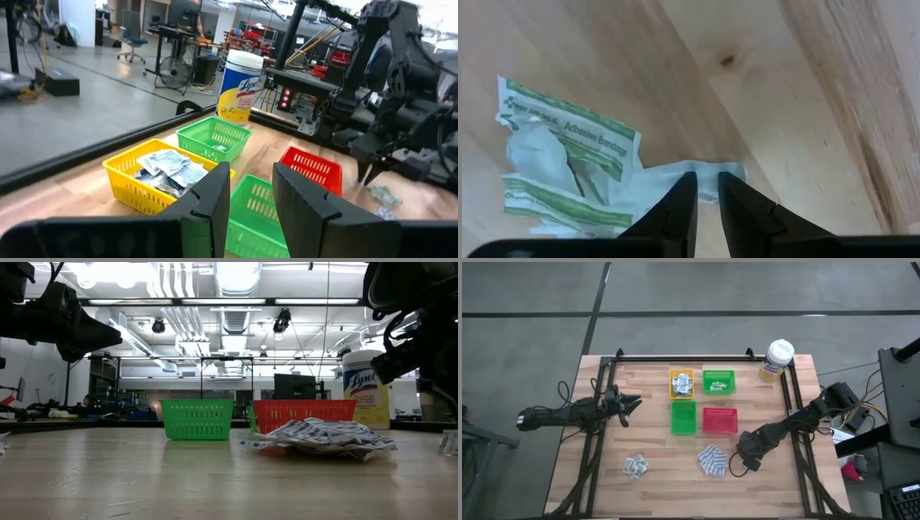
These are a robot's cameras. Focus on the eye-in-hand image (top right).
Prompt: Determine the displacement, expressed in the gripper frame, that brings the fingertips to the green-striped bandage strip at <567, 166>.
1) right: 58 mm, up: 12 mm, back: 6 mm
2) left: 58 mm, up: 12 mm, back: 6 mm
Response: 2

